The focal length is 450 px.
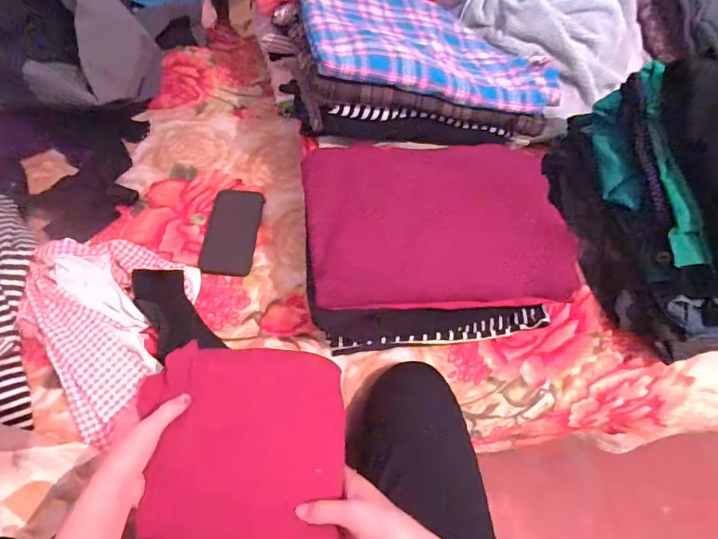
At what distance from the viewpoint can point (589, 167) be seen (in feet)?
2.30

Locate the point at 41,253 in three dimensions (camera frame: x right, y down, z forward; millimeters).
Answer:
(-436, -22, 588)

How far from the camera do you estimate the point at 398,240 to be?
58.2 cm

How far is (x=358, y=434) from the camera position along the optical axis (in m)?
0.60

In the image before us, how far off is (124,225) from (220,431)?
0.39 m

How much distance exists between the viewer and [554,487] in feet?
4.92

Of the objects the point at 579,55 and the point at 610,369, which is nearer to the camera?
the point at 610,369

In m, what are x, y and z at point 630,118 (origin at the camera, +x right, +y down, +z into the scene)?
(0.367, -0.205, 0.649)

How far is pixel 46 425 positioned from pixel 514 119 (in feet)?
2.43

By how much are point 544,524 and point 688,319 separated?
3.825 ft

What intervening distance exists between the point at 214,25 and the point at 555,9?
2.330 ft

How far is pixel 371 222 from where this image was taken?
1.926 feet

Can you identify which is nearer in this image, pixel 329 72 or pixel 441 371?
pixel 329 72

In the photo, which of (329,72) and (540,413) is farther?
(540,413)

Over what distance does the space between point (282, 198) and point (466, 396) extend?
426mm

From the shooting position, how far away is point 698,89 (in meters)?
0.60

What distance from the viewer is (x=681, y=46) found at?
887mm

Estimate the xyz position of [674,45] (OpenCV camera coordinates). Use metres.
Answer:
(0.587, -0.420, 0.905)

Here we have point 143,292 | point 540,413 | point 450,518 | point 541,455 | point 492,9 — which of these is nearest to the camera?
point 450,518

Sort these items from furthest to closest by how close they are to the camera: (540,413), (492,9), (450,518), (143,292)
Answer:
(492,9), (540,413), (143,292), (450,518)

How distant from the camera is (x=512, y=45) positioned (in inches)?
32.95

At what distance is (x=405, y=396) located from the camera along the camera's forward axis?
0.61m

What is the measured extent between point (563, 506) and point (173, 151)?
1.53 metres
